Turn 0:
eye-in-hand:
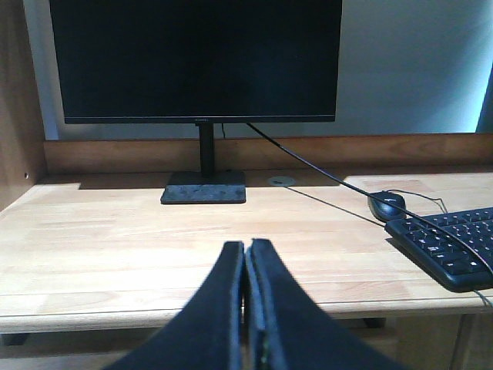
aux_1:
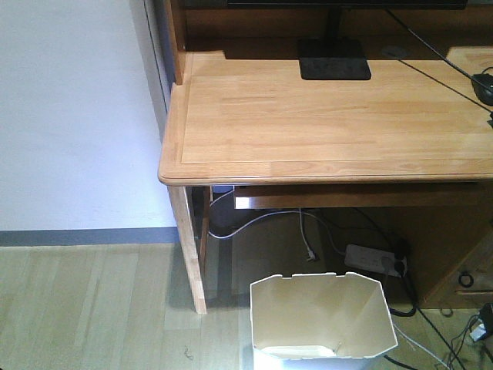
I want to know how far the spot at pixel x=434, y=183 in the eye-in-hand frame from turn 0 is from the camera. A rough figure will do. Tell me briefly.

Its depth is about 861 mm.

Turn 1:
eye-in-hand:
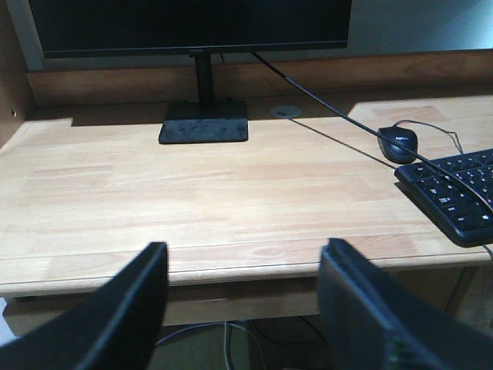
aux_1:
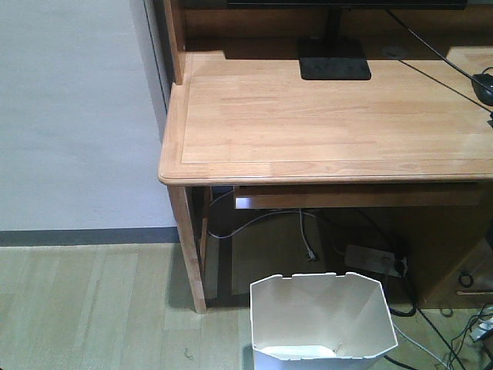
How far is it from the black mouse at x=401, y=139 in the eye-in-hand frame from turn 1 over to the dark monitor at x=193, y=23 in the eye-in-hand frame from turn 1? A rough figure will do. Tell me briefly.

Roughly 410 mm in a straight line.

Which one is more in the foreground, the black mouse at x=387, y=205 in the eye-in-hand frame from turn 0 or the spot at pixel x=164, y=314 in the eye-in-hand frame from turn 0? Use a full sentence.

That's the spot at pixel x=164, y=314 in the eye-in-hand frame from turn 0.

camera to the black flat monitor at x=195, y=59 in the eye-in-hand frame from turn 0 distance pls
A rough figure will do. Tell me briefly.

Estimated at 721 mm.

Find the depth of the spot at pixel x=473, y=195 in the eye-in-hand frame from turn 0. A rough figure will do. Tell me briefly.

Maybe 798 mm.

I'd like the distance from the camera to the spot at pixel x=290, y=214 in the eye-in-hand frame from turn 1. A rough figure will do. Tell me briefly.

558 mm or so.

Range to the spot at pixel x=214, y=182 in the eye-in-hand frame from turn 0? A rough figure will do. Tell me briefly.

That's 887 mm.

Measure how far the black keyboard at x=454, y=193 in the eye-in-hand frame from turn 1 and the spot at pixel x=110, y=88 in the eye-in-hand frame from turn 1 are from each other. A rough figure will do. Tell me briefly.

It's about 706 mm.

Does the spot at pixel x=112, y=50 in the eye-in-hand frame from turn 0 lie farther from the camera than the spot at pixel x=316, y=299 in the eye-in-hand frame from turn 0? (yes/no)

yes

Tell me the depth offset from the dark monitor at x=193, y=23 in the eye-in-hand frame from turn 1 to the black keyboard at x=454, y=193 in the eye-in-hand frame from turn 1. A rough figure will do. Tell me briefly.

About -122 mm.

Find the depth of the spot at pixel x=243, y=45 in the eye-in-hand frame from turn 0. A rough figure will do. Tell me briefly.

Looks like 717 mm.

